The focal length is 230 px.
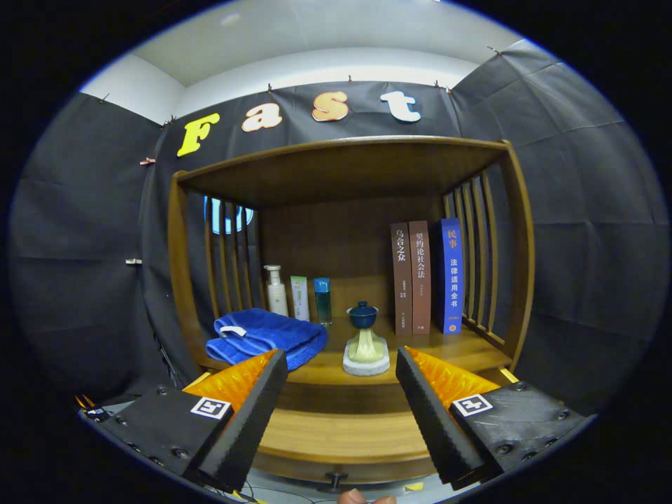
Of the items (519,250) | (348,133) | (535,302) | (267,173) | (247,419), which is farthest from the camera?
(348,133)

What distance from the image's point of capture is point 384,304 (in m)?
0.603

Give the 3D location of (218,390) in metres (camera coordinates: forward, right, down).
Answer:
(0.079, -0.057, 0.074)

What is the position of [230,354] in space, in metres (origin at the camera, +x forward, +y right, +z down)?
(0.322, -0.180, 0.196)

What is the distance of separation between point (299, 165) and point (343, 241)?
31.8cm

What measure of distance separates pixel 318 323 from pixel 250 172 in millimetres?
425

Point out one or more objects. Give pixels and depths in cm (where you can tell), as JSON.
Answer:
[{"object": "small dark knob", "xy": [335, 478]}, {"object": "folded blue towel", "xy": [267, 337], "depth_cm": 34.0}, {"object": "small lidded cup", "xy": [363, 314], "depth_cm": 49.1}, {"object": "drawer", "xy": [343, 433]}, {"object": "wooden cabinet", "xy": [522, 230], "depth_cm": 24.0}, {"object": "countertop", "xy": [463, 346], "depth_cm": 34.2}]

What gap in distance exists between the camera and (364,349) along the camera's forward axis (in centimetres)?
31.5

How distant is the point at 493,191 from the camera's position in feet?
2.481

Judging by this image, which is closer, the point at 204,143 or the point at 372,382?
the point at 372,382

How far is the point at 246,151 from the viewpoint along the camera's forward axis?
101.1 cm

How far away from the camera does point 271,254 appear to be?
25.33 inches

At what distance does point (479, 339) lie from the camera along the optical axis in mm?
349

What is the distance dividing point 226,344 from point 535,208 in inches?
41.86

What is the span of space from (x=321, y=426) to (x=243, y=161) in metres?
0.487

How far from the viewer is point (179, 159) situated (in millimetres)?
1008

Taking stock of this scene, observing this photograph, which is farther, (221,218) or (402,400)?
(221,218)

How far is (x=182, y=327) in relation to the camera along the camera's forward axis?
30.3 cm
